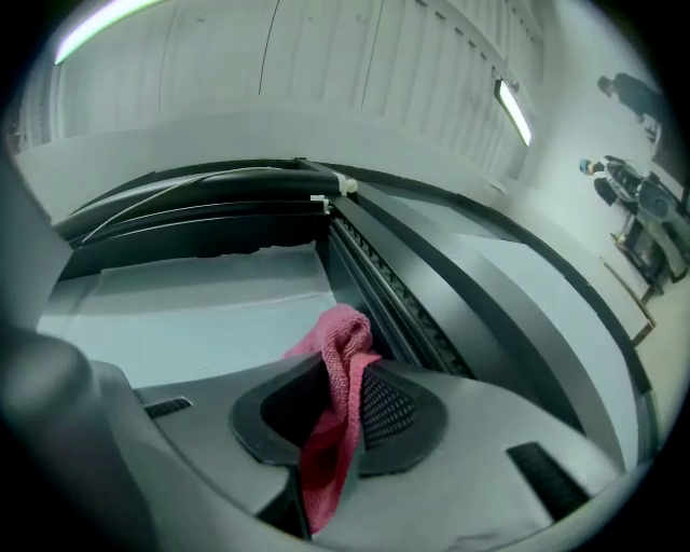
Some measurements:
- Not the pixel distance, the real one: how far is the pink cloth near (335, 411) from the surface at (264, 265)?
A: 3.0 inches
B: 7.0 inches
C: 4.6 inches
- B
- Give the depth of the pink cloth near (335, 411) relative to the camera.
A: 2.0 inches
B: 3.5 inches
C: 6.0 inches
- B
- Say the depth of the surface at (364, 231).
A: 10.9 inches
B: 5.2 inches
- B
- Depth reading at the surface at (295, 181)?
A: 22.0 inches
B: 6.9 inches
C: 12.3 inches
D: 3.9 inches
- B
